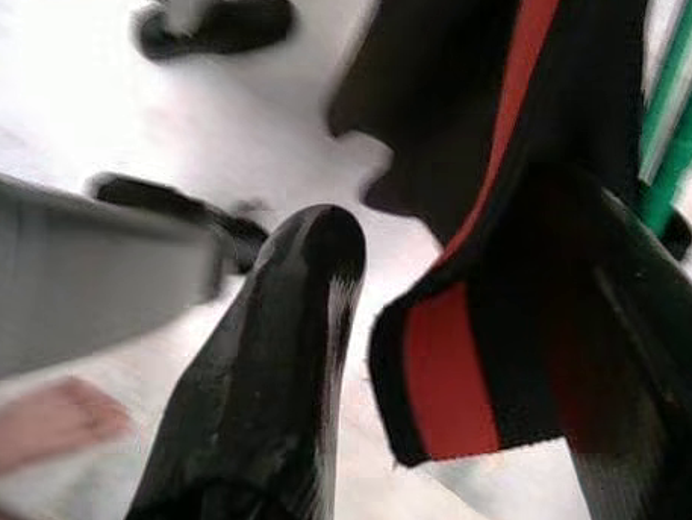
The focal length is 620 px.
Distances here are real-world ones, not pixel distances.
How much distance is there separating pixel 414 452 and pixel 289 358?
59 mm

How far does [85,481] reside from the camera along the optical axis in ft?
2.586

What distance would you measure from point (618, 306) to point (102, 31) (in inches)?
30.17

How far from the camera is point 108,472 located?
0.783 metres

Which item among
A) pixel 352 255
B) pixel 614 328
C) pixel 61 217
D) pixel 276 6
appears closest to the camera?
pixel 614 328

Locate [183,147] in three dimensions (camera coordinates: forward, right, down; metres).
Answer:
(0.714, -0.193, -0.133)

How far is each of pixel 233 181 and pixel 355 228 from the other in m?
0.646

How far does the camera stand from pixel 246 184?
2.356 feet

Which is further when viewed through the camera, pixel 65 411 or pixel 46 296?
pixel 65 411

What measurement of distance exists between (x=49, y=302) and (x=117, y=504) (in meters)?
0.662

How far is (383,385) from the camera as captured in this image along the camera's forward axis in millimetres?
104

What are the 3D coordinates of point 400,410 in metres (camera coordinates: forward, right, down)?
(0.105, 0.009, 0.025)

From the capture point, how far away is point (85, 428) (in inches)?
30.03

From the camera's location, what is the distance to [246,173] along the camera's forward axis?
2.354 ft

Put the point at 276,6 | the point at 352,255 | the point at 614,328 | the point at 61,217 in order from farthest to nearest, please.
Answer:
the point at 276,6 > the point at 61,217 > the point at 352,255 > the point at 614,328

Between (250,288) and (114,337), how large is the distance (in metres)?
0.224

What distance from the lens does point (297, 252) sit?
0.080 m

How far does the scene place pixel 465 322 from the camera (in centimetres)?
9.7

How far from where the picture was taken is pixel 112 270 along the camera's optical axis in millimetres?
256

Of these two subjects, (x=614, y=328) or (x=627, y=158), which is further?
(x=627, y=158)

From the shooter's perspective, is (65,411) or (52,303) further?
(65,411)

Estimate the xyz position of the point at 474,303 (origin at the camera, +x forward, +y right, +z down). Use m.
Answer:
(0.095, 0.020, 0.007)
